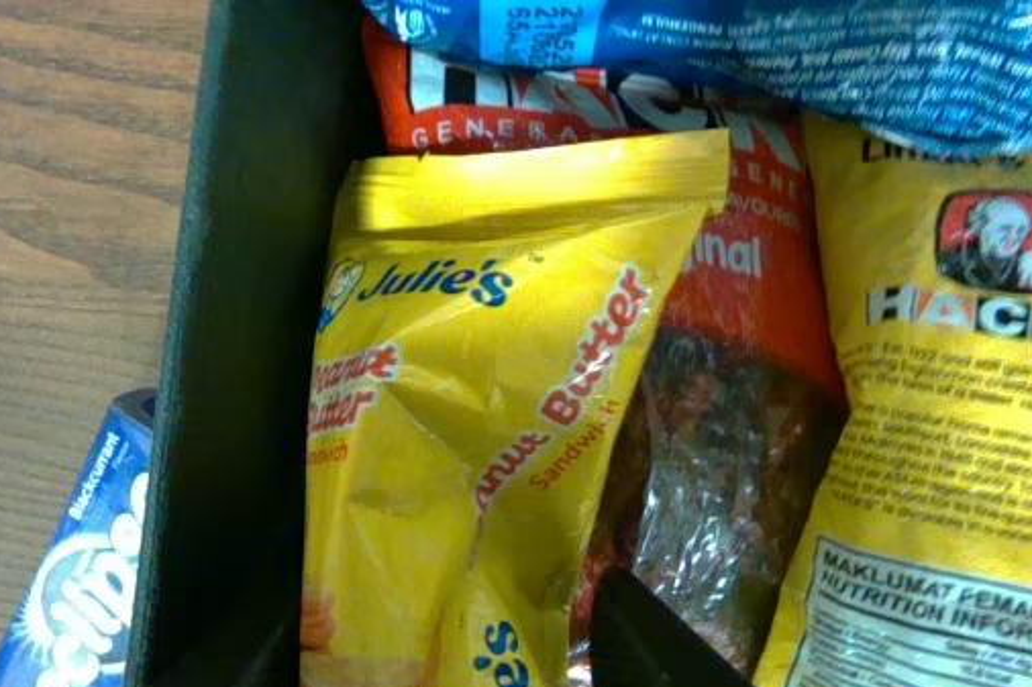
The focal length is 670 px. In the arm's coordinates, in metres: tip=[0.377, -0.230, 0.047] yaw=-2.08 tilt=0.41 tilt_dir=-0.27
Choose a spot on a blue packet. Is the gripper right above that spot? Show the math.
Blue packet: pixel (54, 675)
Going straight down, the gripper lands at: (445, 602)
Gap right in the image ≈ -0.089 m
Gap up in the image ≈ -0.037 m
Image right, in the arm's axes = (cos(yaw), sin(yaw)) = (cos(-2.08), sin(-2.08)) = (-0.487, -0.873)
Image up, in the arm's axes = (-sin(yaw), cos(yaw)) = (0.873, -0.487)
Move = gap right × image right + gap up × image up = -0.089 × (-0.487, -0.873) + (-0.037) × (0.873, -0.487) = (0.011, 0.096) m
New position = tip + move = (0.377, -0.230) + (0.011, 0.096) = (0.388, -0.134) m
Length of the move = √(0.011² + 0.096²) = 0.097 m
Lined up (within 0.02 m)? 0.097 ≥ 0.02, so no
